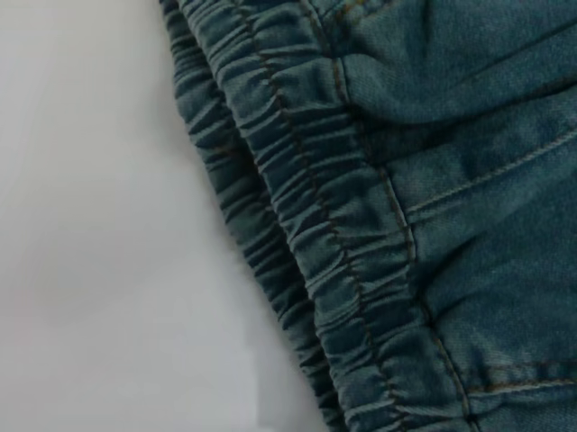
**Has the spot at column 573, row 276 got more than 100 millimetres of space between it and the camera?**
Yes.

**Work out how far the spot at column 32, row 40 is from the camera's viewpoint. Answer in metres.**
0.233 metres.

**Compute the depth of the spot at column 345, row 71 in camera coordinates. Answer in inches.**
7.3 inches.

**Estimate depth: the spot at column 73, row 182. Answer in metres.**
0.225 metres.

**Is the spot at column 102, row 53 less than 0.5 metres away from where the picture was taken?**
Yes.

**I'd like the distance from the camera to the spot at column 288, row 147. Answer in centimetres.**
19.2 centimetres.

